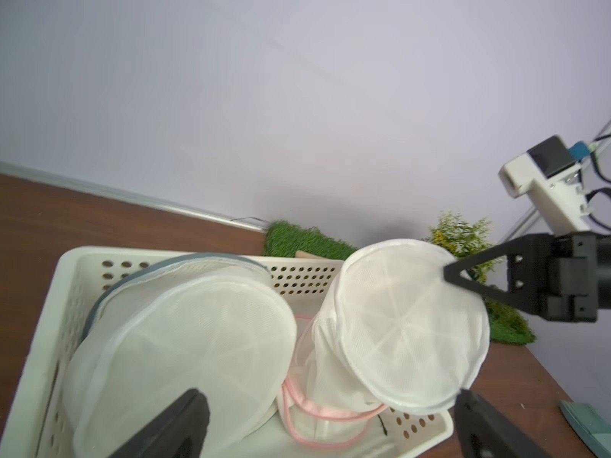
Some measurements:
Q1. Estimate the left/right move needed to align the gripper with the white perforated basket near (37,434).
A1. Left by 0.162 m

Q2. how far do the fingers have to go forward to get to the white perforated basket
A2. ~0.021 m

Q3. Point the gripper at the white perforated basket: going by the camera picture, up or down?
A3. Down

